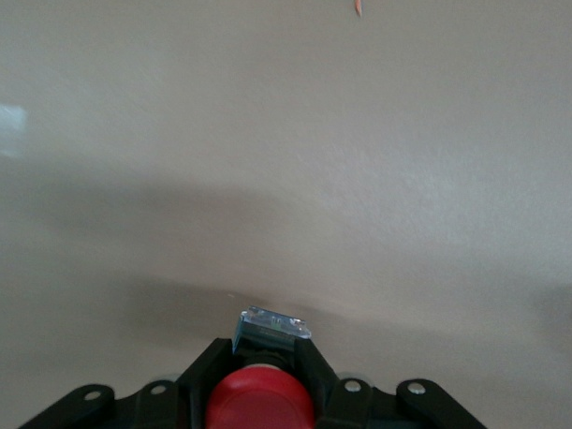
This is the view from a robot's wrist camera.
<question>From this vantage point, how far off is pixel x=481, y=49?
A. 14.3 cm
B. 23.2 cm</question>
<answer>B. 23.2 cm</answer>
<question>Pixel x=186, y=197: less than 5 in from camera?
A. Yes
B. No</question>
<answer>B. No</answer>
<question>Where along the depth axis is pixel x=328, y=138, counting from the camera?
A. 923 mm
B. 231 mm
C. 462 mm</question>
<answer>B. 231 mm</answer>
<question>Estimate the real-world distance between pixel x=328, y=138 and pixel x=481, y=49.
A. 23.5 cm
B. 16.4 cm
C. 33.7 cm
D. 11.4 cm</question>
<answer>D. 11.4 cm</answer>
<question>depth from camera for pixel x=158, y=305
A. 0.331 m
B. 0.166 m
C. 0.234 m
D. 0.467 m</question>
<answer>C. 0.234 m</answer>
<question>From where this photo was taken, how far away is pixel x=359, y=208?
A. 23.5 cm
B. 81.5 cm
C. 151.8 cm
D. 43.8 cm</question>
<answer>A. 23.5 cm</answer>
